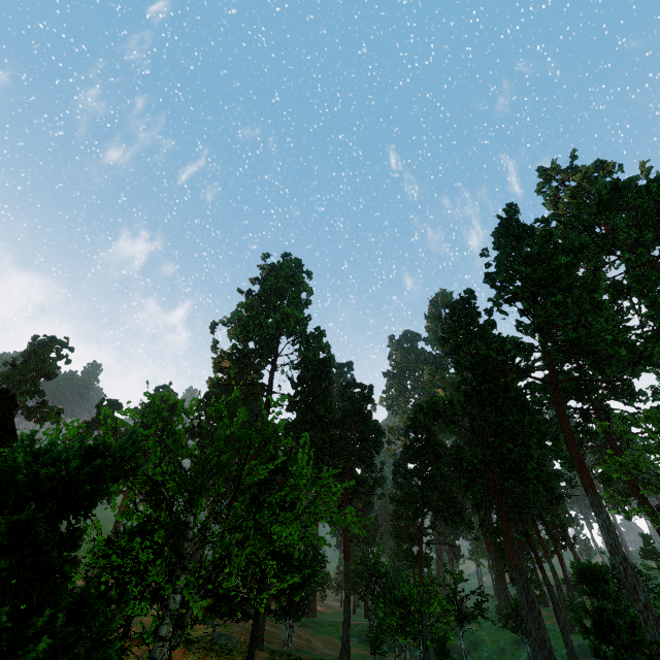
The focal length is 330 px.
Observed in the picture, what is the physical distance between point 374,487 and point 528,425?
18906 mm

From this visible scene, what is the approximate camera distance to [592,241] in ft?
115

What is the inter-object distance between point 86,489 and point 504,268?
1581 inches

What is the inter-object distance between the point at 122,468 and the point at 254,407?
192 ft

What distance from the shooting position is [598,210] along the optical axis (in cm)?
3112

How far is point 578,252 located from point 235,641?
1891 inches

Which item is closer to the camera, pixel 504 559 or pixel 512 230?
pixel 512 230

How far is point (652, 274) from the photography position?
2808cm

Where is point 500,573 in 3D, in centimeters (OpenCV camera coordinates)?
(2790, 3986, 5394)

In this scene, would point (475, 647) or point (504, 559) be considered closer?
point (475, 647)

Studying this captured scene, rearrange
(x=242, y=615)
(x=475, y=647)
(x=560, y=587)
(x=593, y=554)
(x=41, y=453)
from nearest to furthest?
(x=41, y=453) → (x=242, y=615) → (x=475, y=647) → (x=560, y=587) → (x=593, y=554)

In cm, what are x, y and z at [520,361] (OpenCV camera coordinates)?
(2177, 360, 3775)

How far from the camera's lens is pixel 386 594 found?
3241 centimetres

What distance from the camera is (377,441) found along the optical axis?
41.4m

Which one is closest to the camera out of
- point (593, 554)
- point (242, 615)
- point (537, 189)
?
point (242, 615)

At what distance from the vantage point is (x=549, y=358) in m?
32.7

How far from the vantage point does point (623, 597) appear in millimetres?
31250

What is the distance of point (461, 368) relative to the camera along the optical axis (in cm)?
3544

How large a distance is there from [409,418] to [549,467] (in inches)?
1365

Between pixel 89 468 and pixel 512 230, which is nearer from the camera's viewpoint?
pixel 89 468

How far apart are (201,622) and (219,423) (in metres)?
13.4

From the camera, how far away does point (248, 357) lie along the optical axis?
4941 centimetres

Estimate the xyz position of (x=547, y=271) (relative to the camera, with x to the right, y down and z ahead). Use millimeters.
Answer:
(21708, -5827, 33000)
